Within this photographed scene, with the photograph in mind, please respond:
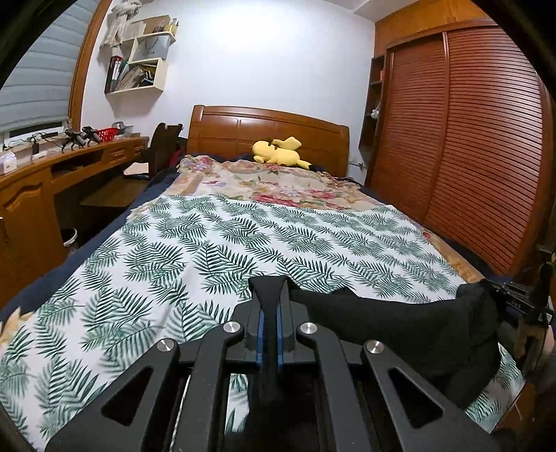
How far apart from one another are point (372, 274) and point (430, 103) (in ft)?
3.709

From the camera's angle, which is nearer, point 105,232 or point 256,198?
point 105,232

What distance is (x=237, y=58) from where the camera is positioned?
4.253 feet

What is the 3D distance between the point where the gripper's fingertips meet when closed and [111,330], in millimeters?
301

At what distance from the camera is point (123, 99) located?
1237mm

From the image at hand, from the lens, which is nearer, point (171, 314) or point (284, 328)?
point (284, 328)

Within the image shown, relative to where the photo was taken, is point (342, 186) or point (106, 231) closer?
point (106, 231)

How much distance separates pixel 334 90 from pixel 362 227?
4.726ft

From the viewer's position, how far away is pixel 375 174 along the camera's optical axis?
144.7 cm

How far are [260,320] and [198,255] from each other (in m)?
0.412

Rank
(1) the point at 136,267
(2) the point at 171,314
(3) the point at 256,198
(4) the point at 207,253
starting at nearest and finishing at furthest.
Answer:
(2) the point at 171,314 < (1) the point at 136,267 < (4) the point at 207,253 < (3) the point at 256,198

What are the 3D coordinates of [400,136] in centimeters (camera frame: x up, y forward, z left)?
(65.7, 112.9, -85.5)

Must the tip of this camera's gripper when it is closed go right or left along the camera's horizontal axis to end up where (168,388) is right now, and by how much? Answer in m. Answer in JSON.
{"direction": "left", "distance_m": 0.033}

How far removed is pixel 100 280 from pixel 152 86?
154.4cm

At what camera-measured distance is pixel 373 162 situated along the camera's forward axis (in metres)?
1.453

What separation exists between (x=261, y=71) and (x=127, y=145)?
3.905ft

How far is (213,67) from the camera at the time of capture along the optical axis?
1.300 m

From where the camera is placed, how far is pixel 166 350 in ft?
0.204

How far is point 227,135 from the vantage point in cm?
151.2

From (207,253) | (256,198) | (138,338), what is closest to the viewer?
(138,338)

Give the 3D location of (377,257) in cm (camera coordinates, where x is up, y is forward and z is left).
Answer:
(-6.9, 59.9, -32.3)

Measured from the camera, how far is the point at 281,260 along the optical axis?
0.526m

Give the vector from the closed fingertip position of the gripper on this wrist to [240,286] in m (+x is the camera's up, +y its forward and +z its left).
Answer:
(-0.069, 0.289, 0.063)

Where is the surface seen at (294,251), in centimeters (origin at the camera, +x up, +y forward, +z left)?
(-4.5, 57.3, -5.9)

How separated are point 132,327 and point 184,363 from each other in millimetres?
287

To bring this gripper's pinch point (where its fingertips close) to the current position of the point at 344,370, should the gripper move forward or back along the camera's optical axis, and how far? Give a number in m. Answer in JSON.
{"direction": "back", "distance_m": 0.074}

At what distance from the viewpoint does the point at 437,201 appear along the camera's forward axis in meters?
0.858
